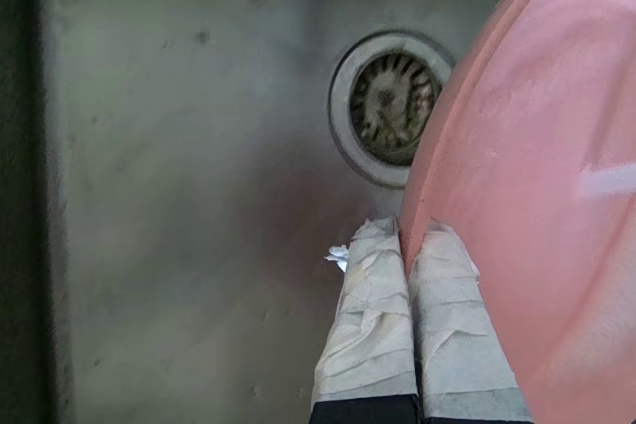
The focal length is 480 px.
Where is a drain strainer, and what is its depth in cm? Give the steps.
Pixel: (394, 71)
Edge pixels: (354, 168), (408, 34)
Apparent span = √((408 − 354)² + (168 − 34)²) = 144 px
True span ≈ 11.9 cm
Distance = focal length × true span / apparent span = 480 × 11.9 / 144 = 39.7 cm
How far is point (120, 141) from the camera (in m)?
0.322
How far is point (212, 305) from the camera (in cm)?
35.2
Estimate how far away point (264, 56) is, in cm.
35.2
